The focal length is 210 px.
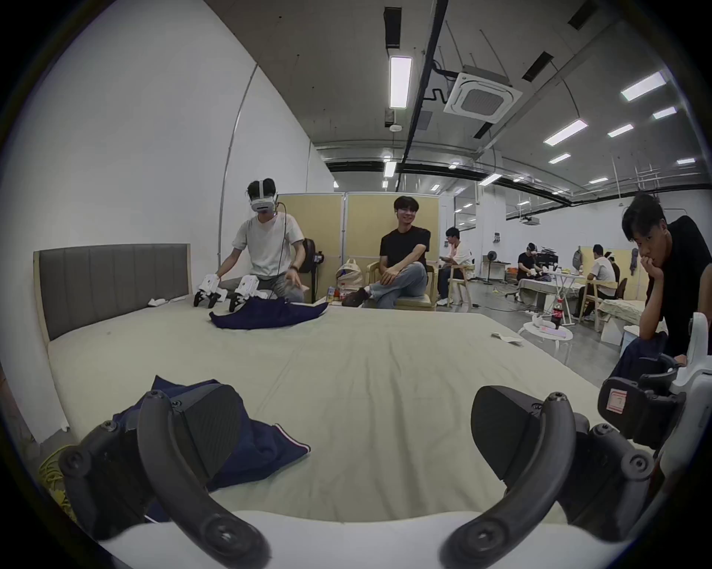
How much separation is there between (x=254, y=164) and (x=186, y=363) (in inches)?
91.54

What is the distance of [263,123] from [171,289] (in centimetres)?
221.3

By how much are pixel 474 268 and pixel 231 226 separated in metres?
3.386

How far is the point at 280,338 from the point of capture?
68.9 centimetres

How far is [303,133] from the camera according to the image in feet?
10.571

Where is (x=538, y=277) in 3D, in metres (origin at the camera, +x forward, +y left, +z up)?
(3.244, -3.733, 0.157)

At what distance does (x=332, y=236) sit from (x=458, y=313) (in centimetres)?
148.8

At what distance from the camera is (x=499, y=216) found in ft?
21.554

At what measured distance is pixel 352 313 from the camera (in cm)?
105.3

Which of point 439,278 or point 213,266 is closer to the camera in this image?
point 213,266

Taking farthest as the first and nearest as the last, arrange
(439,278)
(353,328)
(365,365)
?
(439,278) > (353,328) > (365,365)

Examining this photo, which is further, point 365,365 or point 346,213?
point 346,213

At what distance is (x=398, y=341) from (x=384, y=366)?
185mm

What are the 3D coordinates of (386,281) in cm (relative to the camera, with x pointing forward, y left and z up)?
(142.4, -20.7, 2.4)

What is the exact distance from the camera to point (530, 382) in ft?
1.304

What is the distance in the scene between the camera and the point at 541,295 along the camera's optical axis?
2.892 m

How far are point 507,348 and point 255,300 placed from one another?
43.31 inches

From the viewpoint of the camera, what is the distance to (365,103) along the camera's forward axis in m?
4.609

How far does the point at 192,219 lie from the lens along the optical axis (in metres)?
1.269

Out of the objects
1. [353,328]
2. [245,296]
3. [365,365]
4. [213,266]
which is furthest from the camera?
[213,266]

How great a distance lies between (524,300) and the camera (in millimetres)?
3355

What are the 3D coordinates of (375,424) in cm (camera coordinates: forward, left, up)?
(32.6, -3.5, -25.1)

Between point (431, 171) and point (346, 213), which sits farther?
point (431, 171)
